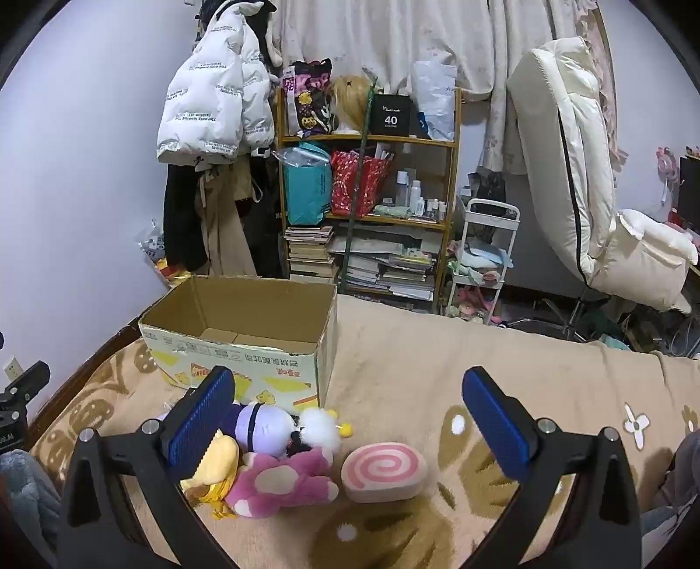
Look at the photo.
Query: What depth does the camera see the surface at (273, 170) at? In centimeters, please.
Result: 115.8
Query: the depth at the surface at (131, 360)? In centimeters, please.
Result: 37.2
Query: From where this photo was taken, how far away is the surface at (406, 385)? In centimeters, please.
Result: 36.1
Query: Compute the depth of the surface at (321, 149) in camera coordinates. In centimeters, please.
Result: 94.1
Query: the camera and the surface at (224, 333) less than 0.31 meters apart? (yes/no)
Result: No
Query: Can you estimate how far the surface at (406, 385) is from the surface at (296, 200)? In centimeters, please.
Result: 86.1
